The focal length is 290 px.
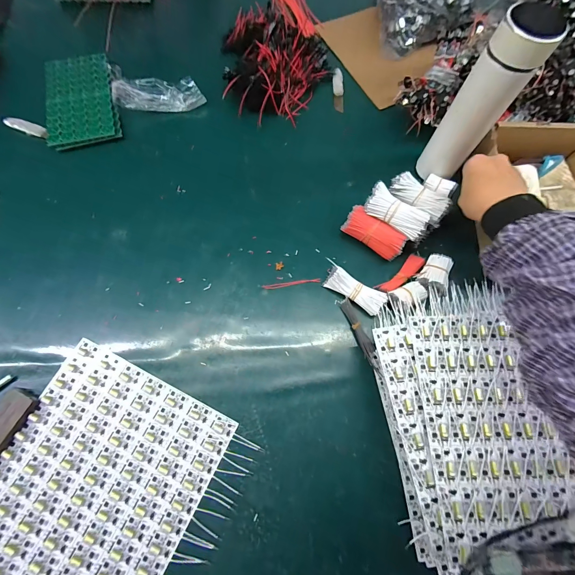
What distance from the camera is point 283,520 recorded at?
339 mm

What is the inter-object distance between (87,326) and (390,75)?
0.70m

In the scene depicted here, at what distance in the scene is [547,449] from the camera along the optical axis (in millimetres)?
300

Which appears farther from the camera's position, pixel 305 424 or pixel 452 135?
pixel 452 135

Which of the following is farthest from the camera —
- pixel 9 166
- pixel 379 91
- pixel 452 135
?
pixel 379 91

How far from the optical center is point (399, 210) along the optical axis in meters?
0.41

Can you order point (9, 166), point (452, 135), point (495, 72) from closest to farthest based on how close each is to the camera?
point (495, 72) < point (452, 135) < point (9, 166)

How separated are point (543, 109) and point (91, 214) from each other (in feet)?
2.40

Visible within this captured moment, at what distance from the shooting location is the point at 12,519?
0.33 meters

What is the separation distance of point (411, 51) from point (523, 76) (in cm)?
35.4

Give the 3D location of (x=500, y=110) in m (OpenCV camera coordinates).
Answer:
(0.270, -0.225, 0.371)

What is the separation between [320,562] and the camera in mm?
329

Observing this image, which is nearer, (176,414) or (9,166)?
(176,414)

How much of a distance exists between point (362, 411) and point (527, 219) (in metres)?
0.28

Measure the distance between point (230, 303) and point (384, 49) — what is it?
1.973 feet

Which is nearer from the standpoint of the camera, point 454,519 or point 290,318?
point 454,519

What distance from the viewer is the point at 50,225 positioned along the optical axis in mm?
457

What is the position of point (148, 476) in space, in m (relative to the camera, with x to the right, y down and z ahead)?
(-0.167, 0.226, 0.350)

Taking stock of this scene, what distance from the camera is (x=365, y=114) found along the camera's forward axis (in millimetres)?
547

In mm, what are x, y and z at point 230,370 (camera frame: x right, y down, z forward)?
(-79, 114, 401)

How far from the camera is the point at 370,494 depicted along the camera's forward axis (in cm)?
35.0

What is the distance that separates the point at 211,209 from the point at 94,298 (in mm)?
219

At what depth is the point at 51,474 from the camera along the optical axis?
34.7cm
